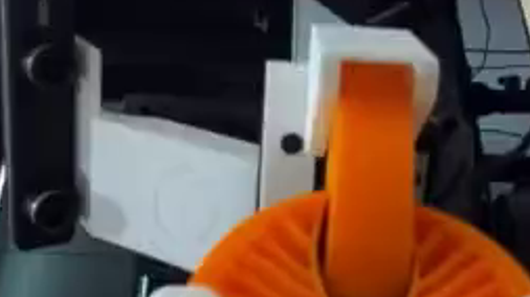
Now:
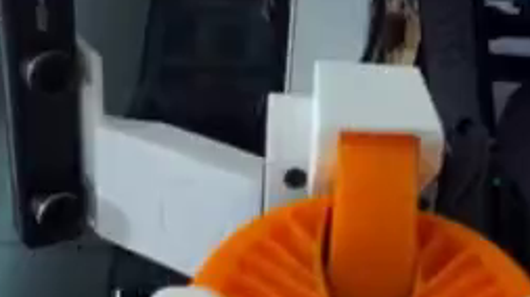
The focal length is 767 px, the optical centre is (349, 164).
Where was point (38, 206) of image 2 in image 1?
[30, 205]
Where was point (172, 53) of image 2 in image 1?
hidden
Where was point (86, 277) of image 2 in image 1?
out of view
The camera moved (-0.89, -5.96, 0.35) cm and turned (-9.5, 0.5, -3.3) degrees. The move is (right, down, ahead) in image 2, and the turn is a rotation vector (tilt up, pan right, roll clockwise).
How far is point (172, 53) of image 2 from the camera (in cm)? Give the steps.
Same point in image 1: hidden, so can't triangulate
Estimated depth ~ 306.5 cm
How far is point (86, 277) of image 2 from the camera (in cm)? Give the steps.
Same point in image 1: out of view, so can't triangulate
Estimated depth ~ 333.3 cm
